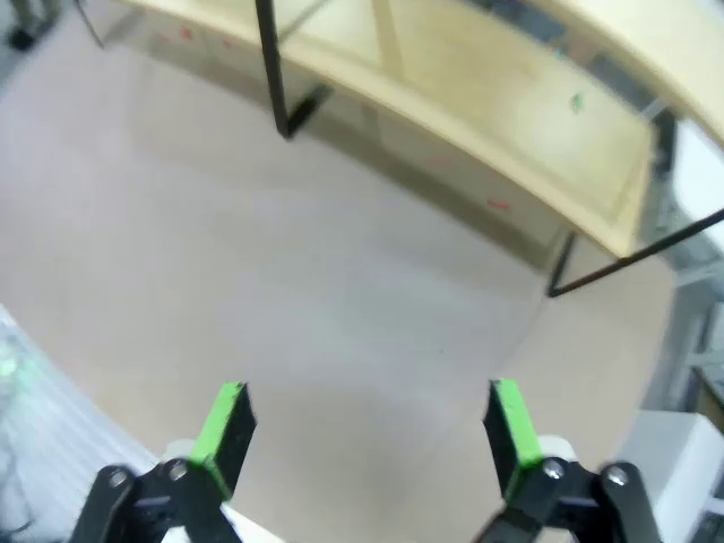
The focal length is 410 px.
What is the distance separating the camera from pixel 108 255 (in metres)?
0.464

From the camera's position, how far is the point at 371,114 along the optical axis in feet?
1.734

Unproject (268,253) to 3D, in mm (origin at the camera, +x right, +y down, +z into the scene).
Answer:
(-112, -30, 478)

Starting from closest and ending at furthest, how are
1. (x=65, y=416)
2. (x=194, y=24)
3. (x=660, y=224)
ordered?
(x=194, y=24) < (x=65, y=416) < (x=660, y=224)

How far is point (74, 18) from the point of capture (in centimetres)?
55.7

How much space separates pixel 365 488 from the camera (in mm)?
425

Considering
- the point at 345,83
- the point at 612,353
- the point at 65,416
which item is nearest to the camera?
the point at 345,83

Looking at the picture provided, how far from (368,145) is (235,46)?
0.915ft

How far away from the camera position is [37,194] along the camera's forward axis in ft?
1.560

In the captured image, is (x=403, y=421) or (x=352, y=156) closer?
(x=403, y=421)

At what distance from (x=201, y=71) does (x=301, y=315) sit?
40.1 cm

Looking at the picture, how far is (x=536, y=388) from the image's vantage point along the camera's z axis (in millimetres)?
461

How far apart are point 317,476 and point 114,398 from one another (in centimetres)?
26.6

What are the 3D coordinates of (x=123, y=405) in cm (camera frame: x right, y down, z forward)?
(-29.2, 15.5, 42.5)

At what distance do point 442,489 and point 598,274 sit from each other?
29.6 cm

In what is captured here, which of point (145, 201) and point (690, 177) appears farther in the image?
point (690, 177)

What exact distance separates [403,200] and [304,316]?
0.186 m

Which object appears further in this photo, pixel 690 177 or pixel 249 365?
pixel 690 177

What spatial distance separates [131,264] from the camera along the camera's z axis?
46.4cm

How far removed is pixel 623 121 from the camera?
37.4 centimetres

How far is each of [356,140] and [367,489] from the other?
16.99 inches

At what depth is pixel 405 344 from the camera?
1.524 ft

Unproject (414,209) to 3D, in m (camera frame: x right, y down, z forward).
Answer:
(0.064, -0.086, 0.501)
